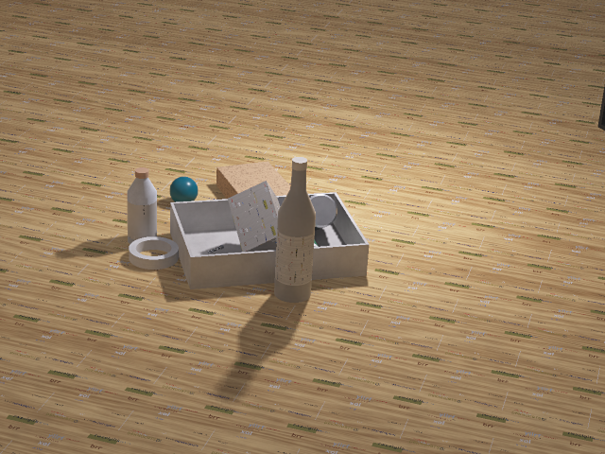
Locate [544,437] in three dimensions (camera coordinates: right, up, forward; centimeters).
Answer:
(42.4, -36.8, 228.1)

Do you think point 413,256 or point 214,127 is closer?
point 413,256

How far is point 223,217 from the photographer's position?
2.92 metres

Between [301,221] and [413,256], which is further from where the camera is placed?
[413,256]

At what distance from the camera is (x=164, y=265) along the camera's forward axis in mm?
2755

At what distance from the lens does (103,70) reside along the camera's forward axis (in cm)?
381.8

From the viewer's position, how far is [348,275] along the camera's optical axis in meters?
2.77

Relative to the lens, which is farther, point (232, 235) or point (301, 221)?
point (232, 235)

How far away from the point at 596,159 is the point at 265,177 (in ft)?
3.02

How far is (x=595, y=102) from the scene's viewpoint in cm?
378.7

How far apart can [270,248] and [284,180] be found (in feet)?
1.26

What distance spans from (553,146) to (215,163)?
91.5 cm

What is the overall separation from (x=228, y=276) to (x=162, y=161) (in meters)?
0.65

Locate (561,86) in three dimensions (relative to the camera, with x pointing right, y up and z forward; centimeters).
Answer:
(77.5, 42.0, 389.5)

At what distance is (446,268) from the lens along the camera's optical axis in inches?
111.25

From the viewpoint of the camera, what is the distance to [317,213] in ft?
9.30

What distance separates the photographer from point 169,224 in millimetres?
2945

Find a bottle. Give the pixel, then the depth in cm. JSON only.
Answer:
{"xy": [141, 207], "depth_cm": 279.9}
